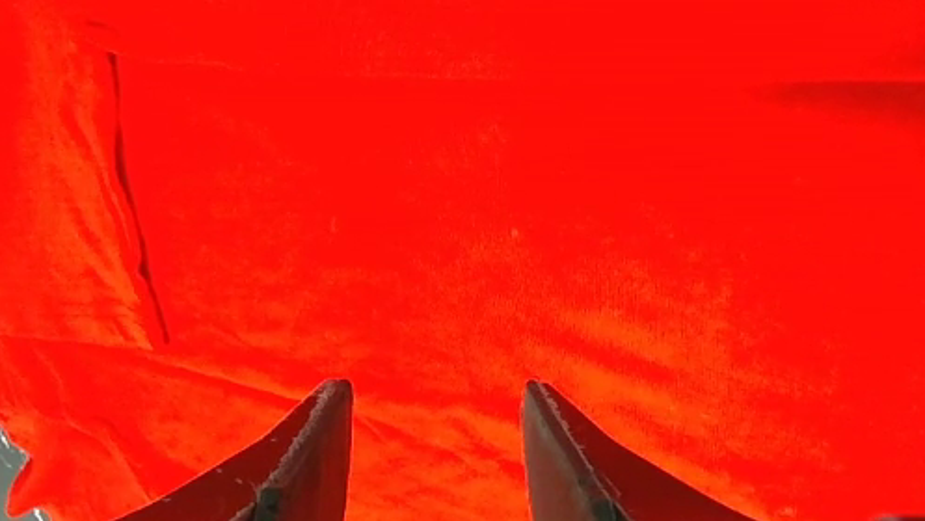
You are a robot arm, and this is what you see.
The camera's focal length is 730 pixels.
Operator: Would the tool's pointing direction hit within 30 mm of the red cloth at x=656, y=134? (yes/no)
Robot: no
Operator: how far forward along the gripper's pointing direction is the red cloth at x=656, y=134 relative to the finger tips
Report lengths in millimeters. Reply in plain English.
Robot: The red cloth at x=656, y=134 is 80 mm ahead.
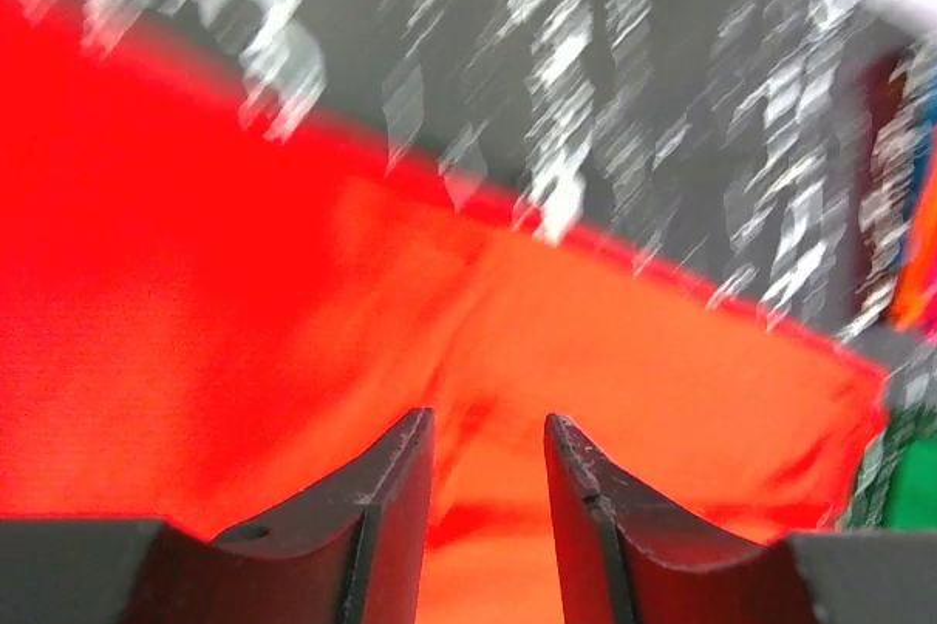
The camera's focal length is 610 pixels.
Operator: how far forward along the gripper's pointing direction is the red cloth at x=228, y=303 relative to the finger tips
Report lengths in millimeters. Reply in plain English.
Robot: The red cloth at x=228, y=303 is 69 mm ahead.
